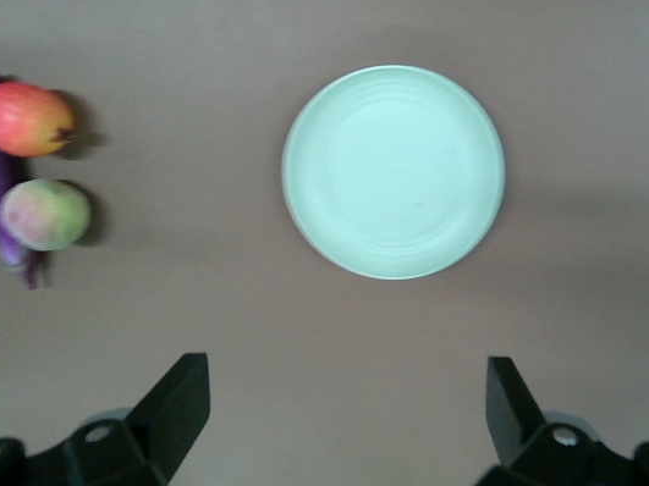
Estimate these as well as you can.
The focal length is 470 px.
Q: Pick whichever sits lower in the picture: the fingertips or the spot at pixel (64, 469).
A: The spot at pixel (64, 469)
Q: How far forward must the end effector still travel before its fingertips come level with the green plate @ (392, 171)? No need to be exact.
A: 35 cm
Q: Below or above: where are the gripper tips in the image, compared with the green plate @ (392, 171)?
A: Below
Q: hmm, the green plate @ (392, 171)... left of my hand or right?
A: Right
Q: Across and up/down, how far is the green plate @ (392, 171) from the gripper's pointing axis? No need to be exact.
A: Right 2 cm, up 4 cm
